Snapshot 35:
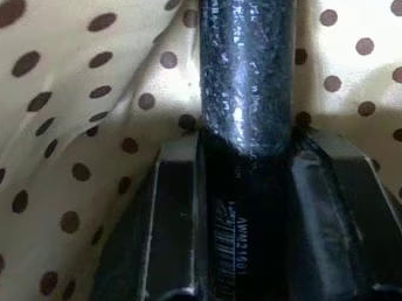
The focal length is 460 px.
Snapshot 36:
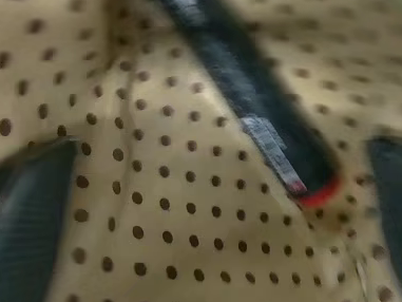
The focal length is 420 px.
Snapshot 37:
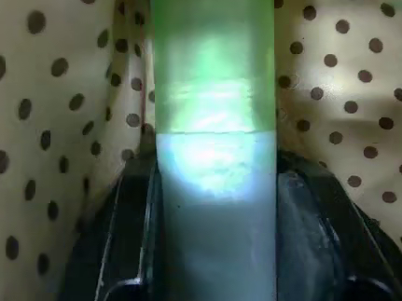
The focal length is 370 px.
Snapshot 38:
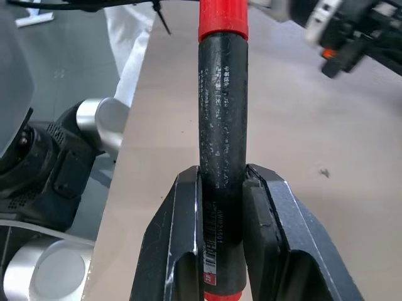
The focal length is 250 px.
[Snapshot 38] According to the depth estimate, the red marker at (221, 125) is 8cm from the camera.
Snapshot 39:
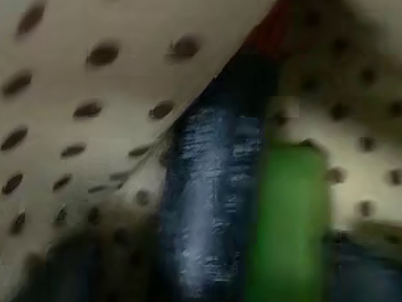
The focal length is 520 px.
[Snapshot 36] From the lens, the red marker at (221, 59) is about 12cm away.
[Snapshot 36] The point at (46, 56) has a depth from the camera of 9cm.
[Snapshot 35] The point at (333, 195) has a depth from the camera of 7cm.
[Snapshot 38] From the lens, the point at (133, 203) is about 20cm away.
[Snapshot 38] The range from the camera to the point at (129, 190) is 21cm.
